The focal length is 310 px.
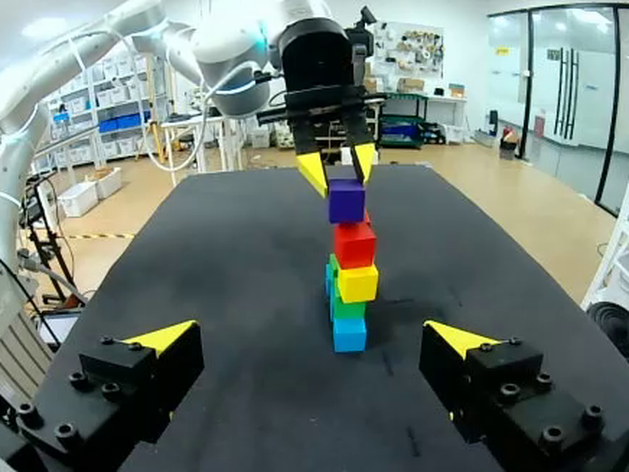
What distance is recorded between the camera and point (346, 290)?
26.7 cm

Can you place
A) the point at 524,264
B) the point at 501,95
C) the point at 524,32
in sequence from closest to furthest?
the point at 524,264
the point at 524,32
the point at 501,95

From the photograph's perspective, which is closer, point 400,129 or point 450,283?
point 450,283

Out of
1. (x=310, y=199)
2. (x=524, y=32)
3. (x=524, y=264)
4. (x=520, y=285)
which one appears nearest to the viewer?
(x=520, y=285)

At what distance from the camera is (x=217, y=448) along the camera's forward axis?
196 millimetres

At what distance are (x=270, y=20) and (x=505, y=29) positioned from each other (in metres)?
5.150

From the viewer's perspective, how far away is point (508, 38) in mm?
3255

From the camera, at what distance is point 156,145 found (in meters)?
3.607

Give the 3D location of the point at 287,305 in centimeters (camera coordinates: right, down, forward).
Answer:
(-3.2, 8.2, 35.5)

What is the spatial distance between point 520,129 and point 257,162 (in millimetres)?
3824

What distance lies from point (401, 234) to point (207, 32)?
42.6 centimetres

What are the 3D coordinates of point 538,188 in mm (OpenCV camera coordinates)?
(2506, -499, 2711)

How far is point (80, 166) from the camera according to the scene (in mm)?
3745

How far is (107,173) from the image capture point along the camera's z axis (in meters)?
2.737

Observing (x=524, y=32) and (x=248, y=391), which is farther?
(x=524, y=32)

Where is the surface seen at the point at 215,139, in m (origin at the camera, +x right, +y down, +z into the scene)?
(-1.323, -1.273, 3.773)

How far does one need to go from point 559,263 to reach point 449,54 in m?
3.814

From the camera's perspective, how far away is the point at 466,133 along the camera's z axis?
14.481 feet

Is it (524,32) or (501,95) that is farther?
(501,95)

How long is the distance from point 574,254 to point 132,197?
12.727 feet

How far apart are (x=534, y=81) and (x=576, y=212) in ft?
7.297

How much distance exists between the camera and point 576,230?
1.911 m

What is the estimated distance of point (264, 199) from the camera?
625 millimetres
